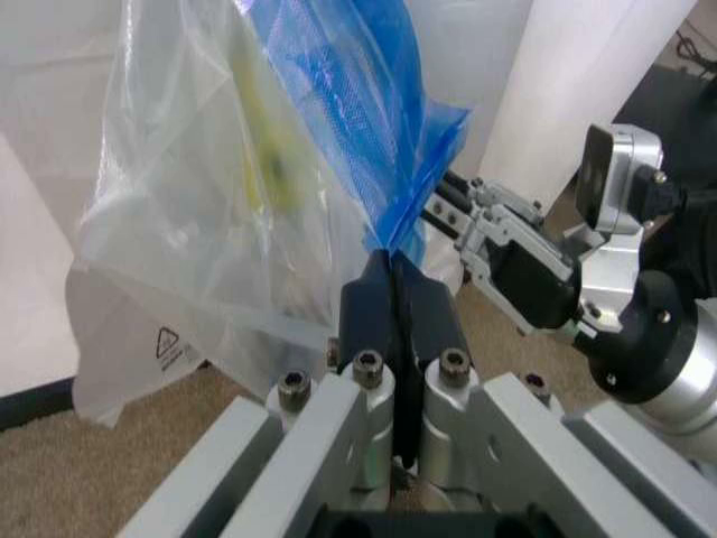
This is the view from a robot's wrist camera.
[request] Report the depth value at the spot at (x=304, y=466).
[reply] About 2.5 in
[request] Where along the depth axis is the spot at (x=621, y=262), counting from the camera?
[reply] About 8.6 in
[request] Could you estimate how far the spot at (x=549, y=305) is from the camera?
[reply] About 8.7 in
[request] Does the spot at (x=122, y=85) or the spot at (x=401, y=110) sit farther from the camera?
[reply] The spot at (x=122, y=85)
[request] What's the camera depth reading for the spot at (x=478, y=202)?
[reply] About 9.5 in
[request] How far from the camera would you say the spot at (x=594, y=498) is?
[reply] About 2.2 in
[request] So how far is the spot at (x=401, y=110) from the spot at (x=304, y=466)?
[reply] About 4.2 in
